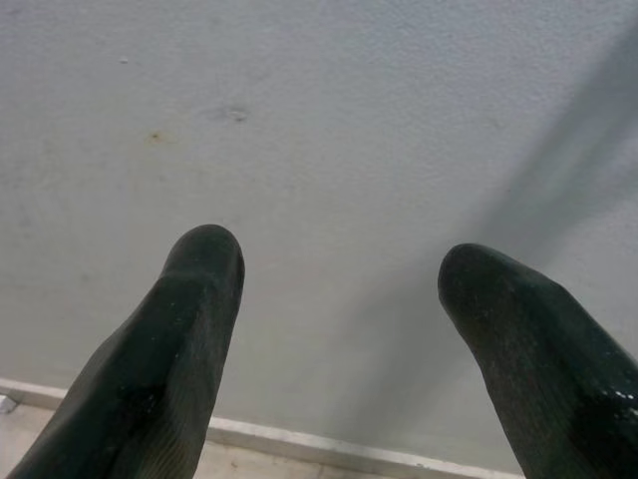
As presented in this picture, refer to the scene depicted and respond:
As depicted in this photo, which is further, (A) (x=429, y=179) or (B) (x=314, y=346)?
(B) (x=314, y=346)

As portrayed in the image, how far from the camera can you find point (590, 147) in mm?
286

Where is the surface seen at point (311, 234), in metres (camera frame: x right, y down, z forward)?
(-0.011, -0.007, 0.392)

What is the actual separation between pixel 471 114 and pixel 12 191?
465 mm

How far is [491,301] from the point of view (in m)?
0.083

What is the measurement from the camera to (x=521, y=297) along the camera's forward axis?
0.243 ft

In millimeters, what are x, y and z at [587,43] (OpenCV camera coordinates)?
(161, -121, 244)

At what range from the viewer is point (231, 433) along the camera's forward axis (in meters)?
0.779

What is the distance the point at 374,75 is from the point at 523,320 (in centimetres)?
24.7

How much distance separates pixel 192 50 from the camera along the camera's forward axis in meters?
0.291

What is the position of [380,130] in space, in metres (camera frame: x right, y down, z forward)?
(0.044, -0.085, 0.308)

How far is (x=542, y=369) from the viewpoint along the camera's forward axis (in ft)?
0.214

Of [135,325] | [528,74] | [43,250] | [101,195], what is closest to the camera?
[135,325]

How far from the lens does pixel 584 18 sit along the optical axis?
0.237m

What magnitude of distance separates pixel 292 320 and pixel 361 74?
30.4 centimetres

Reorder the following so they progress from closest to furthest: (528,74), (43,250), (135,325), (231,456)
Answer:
(135,325)
(528,74)
(43,250)
(231,456)

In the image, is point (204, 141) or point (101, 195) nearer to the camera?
point (204, 141)

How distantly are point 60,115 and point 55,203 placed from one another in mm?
120

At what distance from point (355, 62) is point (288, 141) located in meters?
0.083

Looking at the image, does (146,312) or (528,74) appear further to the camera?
(528,74)

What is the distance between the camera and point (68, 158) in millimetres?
385

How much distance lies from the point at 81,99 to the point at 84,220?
0.153 m

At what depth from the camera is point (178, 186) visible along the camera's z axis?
38.3 cm
